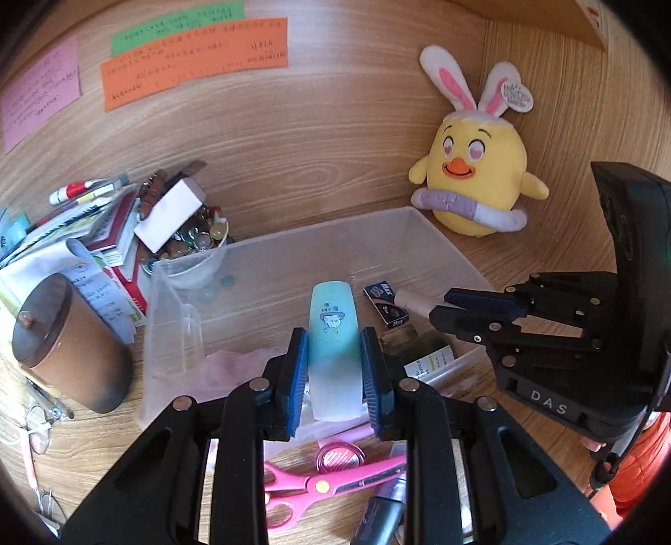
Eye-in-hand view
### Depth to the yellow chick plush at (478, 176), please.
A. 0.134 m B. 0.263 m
B

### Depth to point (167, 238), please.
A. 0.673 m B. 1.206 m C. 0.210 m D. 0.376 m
C

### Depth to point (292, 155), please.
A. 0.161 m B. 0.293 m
B

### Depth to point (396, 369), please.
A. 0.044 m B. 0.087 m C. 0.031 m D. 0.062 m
B

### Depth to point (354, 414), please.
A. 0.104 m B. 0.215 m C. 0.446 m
A

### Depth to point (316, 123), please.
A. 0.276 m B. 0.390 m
A

